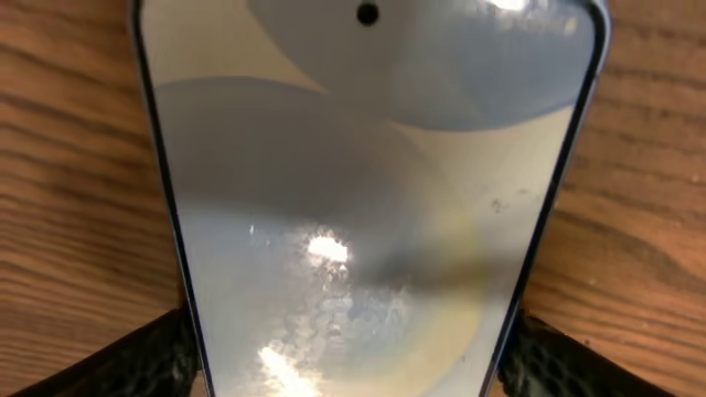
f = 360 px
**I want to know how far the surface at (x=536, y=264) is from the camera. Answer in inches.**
It's 3.4 in away.

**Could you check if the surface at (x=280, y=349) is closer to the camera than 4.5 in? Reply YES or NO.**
YES

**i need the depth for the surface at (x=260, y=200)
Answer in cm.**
That's 7.2 cm.

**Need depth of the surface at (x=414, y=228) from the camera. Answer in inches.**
About 3.0 in from the camera.

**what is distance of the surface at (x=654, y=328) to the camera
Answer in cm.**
Roughly 9.5 cm.

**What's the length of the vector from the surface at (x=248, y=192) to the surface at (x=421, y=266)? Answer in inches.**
approx 1.6 in

